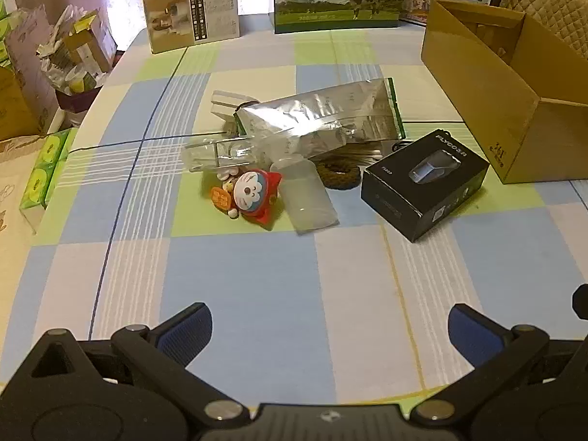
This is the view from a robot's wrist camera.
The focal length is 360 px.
If the smaller beige box located at (x=190, y=9) and the frosted plastic cup were both measured, the longer would be the smaller beige box.
Carrying the smaller beige box located at (x=190, y=9) to the silver foil bag located at (x=322, y=116) means a horizontal move to the right in the frame.
Left/right direction to push the smaller beige box located at (x=190, y=9) to the frosted plastic cup: right.
Pushing the frosted plastic cup to the smaller beige box located at (x=190, y=9) moves it, in depth from the camera, farther
